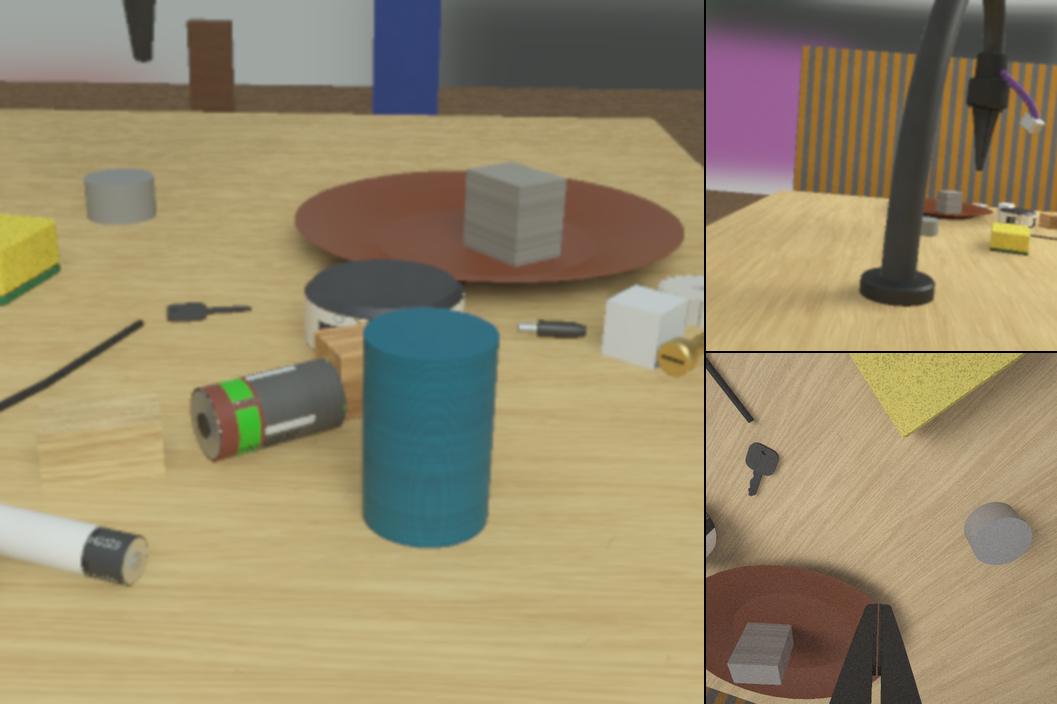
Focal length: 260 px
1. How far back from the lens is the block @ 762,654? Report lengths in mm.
292 millimetres.
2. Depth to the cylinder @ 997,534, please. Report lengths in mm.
226 millimetres.
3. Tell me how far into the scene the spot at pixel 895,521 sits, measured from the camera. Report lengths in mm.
253 millimetres.
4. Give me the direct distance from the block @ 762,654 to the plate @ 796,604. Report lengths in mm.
62 millimetres.
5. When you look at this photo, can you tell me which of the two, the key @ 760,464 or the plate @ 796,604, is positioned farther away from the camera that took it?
The plate.
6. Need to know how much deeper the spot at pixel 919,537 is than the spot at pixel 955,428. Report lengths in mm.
55 millimetres.
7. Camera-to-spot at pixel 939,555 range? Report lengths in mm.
275 millimetres.
